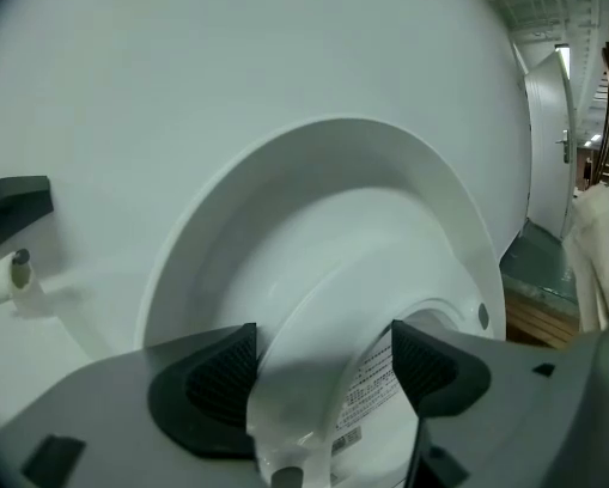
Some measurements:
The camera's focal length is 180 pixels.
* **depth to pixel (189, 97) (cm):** 10
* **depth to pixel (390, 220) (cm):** 14
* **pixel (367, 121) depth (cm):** 8
